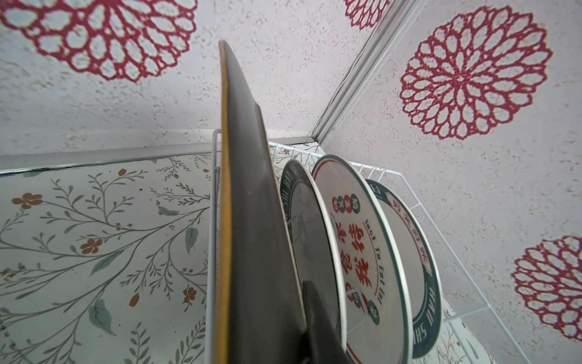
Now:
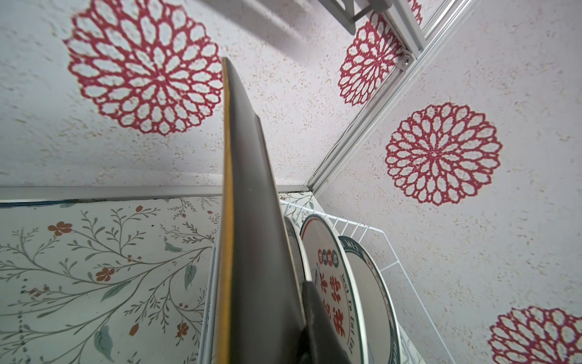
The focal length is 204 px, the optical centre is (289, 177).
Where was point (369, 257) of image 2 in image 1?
[397, 198]
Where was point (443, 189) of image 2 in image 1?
[469, 120]
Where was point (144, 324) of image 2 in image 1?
[145, 293]
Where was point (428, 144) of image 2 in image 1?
[453, 67]
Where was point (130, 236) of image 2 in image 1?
[115, 202]
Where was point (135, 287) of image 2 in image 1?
[129, 256]
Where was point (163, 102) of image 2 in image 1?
[120, 33]
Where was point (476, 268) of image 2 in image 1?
[504, 203]
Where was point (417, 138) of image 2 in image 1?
[440, 62]
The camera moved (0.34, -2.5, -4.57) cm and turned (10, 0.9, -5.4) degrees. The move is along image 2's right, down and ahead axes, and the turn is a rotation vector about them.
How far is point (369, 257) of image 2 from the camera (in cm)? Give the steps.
Same point in image 1: (397, 198)
Lens distortion: small
Corrected for the turn = (397, 198) rotated by (-10, -0.9, 5.4) degrees = (393, 245)
Shift in x = 393 - 369 = 24 px
Pixels from centre = 393 - 289 = 104 px
Depth = (focal length * move right - pixels from centre * move ahead) / shift = (204 * 0.34 - 104 * (-4.57)) / 24 = (69.36 - (-475.28)) / 24 = 544.64 / 24 = 22.7 cm
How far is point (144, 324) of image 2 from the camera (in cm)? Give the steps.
Same point in image 1: (145, 293)
Lens distortion: small, but non-square pixels can throw off triangulation
Depth by eye ~ 22.3 cm
